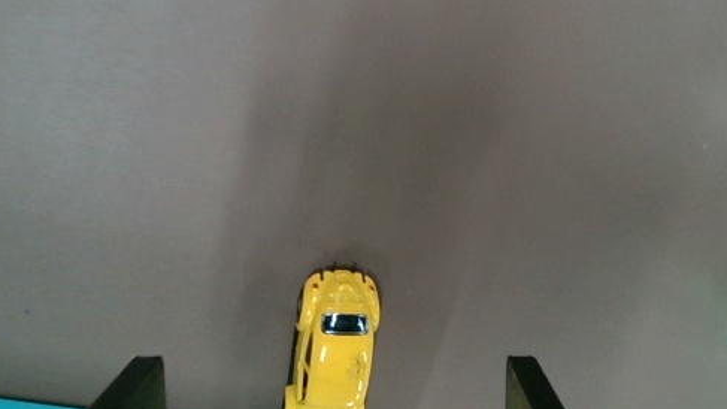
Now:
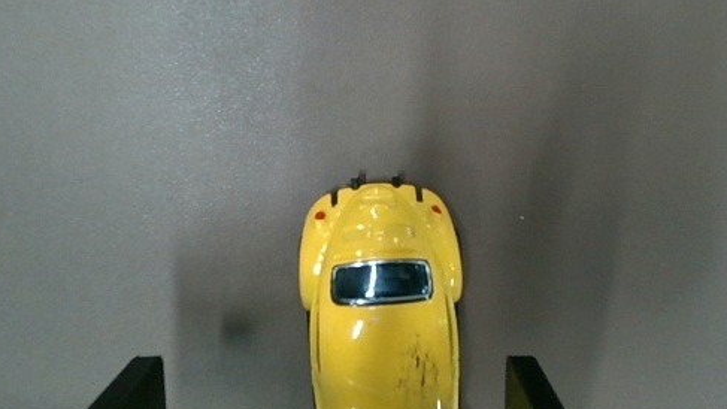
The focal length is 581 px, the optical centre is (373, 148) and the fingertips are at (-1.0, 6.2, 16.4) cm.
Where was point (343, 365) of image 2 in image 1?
[324, 360]
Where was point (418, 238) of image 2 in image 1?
[363, 303]
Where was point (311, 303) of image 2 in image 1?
[305, 328]
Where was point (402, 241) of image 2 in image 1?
[356, 304]
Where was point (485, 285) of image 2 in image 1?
[387, 325]
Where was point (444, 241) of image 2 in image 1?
[374, 305]
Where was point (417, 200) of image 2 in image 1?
[362, 282]
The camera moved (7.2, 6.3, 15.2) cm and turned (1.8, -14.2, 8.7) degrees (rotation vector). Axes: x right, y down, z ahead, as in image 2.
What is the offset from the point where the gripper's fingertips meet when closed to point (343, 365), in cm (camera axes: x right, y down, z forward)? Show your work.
In image 1: (324, 360)
Lens distortion: small
With the camera's turn undone = (324, 360) rotated by (-1.8, 14.2, -8.7) degrees = (504, 379)
Disparity in x = 504 - 343 = 161 px
Pixels from centre = 504 - 373 = 131 px
Depth = (focal length · move right - pixels from centre · move ahead) / disparity = (581 · 7.2 - 131 · 15.2) / 161 = (4183.2 - 1991.2) / 161 = 2192 / 161 = 13.6 cm
Right of the camera = (x - centre x) · depth / focal length = (343 - 373) · 13.6 / 581 = -0.7 cm
Down from the camera = (y - centre y) · depth / focal length = (365 - 148) · 13.6 / 581 = 5.1 cm
Offset = (right, down, depth) - fingertips = (-0.7, 5.1, 13.6) - (-1.0, 6.2, 16.4) = (0.3, -1.1, -2.8) cm
Would the fingertips close on that exact spot? maybe
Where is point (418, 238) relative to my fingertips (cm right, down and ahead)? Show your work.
In image 1: (363, 303)
Lens distortion: small
With the camera's turn undone = (363, 303) rotated by (-1.8, 14.2, -8.7) degrees = (536, 317)
Disparity in x = 536 - 418 = 118 px
Pixels from centre = 536 - 373 = 163 px
Depth = (focal length · move right - pixels from centre · move ahead) / disparity = (581 · 7.2 - 163 · 15.2) / 118 = (4183.2 - 2477.6) / 118 = 1705.6 / 118 = 14.5 cm
Right of the camera = (x - centre x) · depth / focal length = (418 - 373) · 14.5 / 581 = 1.1 cm
Down from the camera = (y - centre y) · depth / focal length = (238 - 148) · 14.5 / 581 = 2.2 cm
Offset = (right, down, depth) - fingertips = (1.1, 2.2, 14.5) - (-1.0, 6.2, 16.4) = (2.1, -4.0, -1.9) cm
Would the fingertips close on that exact spot? no
